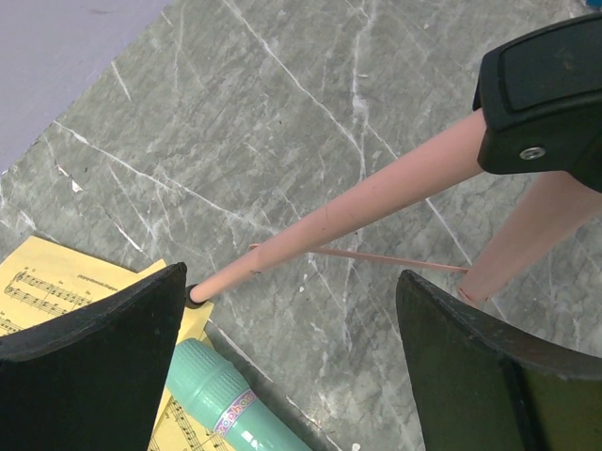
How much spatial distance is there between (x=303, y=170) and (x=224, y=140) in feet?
0.287

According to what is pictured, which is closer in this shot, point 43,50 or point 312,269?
point 312,269

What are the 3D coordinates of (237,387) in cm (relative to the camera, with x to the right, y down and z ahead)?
(-4.5, 11.5, 28.8)

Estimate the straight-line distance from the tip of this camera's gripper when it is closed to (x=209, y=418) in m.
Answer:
0.182

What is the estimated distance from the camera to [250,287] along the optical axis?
340mm

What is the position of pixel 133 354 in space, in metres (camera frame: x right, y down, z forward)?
(-0.043, 0.033, 0.105)

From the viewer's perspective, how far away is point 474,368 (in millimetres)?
79

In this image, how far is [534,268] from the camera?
295mm

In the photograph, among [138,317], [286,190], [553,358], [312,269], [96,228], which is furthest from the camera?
[96,228]

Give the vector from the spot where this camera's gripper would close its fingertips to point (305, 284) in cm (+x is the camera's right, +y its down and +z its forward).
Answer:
(0.8, 2.9, 18.1)

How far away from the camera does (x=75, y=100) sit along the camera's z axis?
454 millimetres

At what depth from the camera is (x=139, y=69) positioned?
1.465ft

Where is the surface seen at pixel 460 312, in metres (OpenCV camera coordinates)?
(0.039, 0.021, 0.099)

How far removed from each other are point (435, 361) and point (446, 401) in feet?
0.033

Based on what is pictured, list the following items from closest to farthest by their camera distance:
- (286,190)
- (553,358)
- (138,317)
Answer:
(553,358) < (138,317) < (286,190)

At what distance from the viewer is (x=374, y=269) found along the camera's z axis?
32.2cm

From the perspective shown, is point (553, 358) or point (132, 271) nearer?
point (553, 358)

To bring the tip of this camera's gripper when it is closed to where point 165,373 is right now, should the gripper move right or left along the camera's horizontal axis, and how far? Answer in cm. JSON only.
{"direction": "left", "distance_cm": 3.9}

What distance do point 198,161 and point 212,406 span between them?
0.221m

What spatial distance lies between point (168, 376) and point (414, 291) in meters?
0.228

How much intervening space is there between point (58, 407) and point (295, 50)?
1.299 ft

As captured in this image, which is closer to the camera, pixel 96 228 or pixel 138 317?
pixel 138 317

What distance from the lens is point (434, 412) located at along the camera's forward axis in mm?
104

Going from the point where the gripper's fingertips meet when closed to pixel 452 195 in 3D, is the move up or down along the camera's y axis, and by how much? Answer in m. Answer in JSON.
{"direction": "up", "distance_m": 0.042}

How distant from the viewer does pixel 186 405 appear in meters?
0.284

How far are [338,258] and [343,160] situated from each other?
0.293 ft

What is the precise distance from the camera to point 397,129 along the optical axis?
13.99 inches
